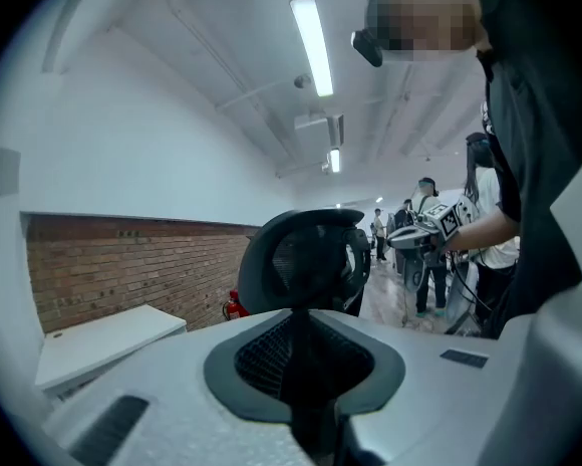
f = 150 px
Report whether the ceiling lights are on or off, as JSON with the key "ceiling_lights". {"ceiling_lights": "on"}
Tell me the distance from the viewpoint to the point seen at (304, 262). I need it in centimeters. 26
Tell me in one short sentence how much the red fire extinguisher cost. The photo can't show what the fire extinguisher cost.
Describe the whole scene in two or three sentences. This is a wide-angle view of a bright indoor room with white upper walls, a brick lower wall on the left and a pale ceiling. A dark mesh-backed chair is near the middle, with a white surface in front of it and another at the left. Several people stand on the right, and the nearest one, dressed in dark clothes, is holding a device with black-and-white square markers.
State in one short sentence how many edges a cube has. A cube has twelve edges.
